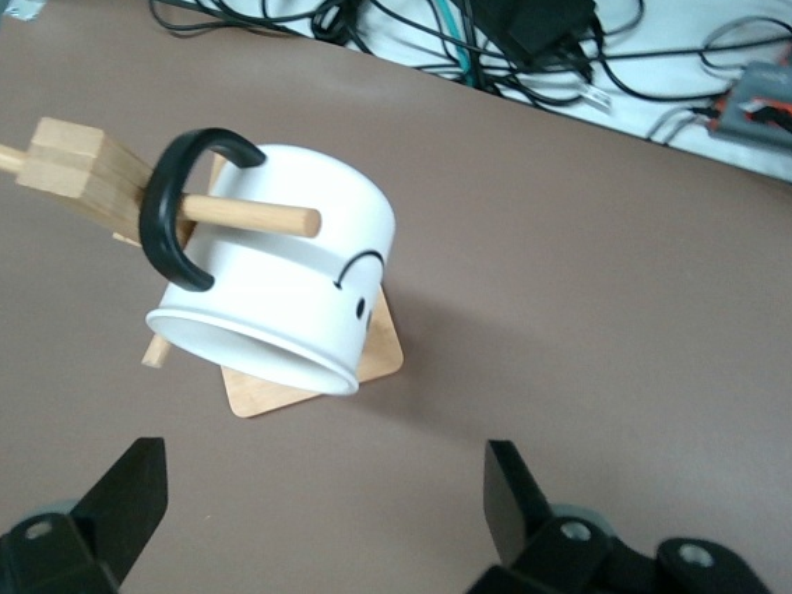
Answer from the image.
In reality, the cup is 9.8 cm wide.
